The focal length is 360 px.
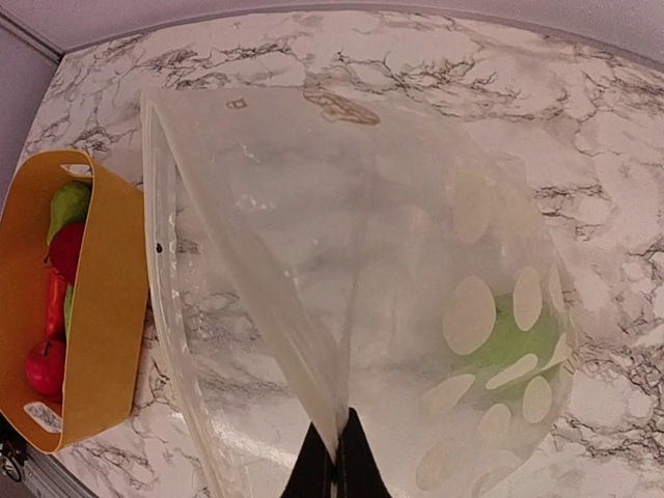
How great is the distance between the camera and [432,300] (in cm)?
27.2

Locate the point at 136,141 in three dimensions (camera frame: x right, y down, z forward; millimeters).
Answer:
(-249, -140, 420)

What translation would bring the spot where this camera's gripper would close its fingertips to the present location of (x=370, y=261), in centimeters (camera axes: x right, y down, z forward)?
(3.6, -4.0, 18.6)

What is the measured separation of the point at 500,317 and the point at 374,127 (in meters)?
0.20

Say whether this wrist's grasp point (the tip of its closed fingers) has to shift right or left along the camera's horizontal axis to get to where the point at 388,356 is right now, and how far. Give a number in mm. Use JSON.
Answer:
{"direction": "right", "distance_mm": 49}

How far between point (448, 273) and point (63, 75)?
2.534 ft

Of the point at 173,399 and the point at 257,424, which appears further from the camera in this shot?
the point at 173,399

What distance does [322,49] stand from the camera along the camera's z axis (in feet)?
1.20

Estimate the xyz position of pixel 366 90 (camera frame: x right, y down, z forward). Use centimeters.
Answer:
(4.4, -15.8, 34.1)

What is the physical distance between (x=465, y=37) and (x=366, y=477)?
1.322 ft

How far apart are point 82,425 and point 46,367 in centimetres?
12.1

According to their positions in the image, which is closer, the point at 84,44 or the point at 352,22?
the point at 352,22

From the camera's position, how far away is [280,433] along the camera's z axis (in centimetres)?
30.2

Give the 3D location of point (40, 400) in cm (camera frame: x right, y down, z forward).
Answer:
(-35.2, 19.2, 32.0)

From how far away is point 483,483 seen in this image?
0.799 ft

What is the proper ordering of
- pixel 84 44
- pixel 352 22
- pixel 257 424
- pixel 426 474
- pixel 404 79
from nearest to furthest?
1. pixel 426 474
2. pixel 257 424
3. pixel 404 79
4. pixel 352 22
5. pixel 84 44

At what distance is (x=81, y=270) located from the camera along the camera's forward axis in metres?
0.26

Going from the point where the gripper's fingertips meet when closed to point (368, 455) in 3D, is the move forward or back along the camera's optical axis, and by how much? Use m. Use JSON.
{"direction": "back", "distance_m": 0.024}

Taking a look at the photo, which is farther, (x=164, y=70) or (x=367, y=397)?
(x=164, y=70)

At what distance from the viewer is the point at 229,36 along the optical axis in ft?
1.34

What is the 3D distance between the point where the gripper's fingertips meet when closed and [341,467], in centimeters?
2.7

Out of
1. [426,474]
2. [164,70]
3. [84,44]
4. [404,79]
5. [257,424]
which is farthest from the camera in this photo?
[84,44]

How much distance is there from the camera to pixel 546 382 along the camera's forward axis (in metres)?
0.25

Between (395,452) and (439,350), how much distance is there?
0.09 meters

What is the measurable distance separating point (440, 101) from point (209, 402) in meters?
0.38

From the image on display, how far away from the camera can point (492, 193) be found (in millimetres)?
284

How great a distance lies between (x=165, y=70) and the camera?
17.04 inches
